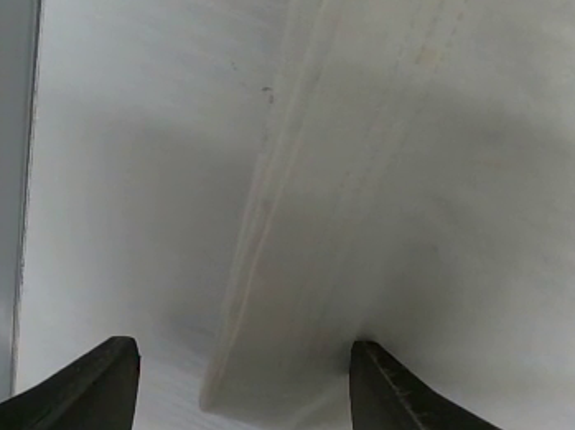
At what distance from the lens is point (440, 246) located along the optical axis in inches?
5.08

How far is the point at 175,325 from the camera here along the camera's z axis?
0.163m

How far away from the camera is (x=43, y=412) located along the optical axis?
0.094 meters

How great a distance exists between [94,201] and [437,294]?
0.080m

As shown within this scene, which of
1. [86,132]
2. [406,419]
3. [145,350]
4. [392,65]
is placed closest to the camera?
[406,419]

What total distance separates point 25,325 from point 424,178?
123mm

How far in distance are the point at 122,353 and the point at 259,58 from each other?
6.6 cm

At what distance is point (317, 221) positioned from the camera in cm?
13.5

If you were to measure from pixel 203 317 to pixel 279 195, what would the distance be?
0.141ft

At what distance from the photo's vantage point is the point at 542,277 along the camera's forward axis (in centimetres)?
12.6

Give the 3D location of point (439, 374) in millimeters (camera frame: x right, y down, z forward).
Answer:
(35, 37, 146)

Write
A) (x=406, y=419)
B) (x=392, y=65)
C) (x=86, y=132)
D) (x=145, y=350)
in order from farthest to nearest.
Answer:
1. (x=145, y=350)
2. (x=86, y=132)
3. (x=392, y=65)
4. (x=406, y=419)

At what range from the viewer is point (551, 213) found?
0.119m

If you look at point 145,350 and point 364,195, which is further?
point 145,350

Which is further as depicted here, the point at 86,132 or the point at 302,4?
the point at 86,132

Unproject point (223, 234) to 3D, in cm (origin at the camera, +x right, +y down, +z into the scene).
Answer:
(-1.4, 0.5, 14.4)

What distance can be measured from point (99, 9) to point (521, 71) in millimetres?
77

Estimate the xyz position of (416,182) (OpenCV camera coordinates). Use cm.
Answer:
(2.4, -0.6, 12.4)

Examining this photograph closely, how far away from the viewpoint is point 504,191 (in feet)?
0.393

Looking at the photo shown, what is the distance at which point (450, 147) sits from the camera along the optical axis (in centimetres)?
11.9

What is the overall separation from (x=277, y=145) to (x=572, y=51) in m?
0.053

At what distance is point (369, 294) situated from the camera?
14.0cm

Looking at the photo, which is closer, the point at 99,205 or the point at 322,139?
the point at 322,139
